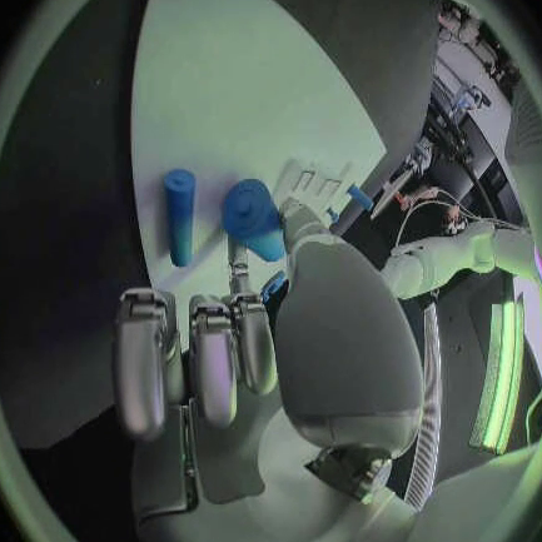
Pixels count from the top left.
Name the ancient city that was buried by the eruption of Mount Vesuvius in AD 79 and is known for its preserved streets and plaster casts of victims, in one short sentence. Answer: The city was Pompeii.
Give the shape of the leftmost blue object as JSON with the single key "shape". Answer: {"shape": "cylinder"}
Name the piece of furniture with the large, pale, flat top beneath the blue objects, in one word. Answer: Table
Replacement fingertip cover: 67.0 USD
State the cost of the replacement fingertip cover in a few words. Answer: 67.0 USD
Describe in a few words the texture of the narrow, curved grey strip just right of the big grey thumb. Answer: Fine parallel ridges
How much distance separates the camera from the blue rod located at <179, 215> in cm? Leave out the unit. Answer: 7.1
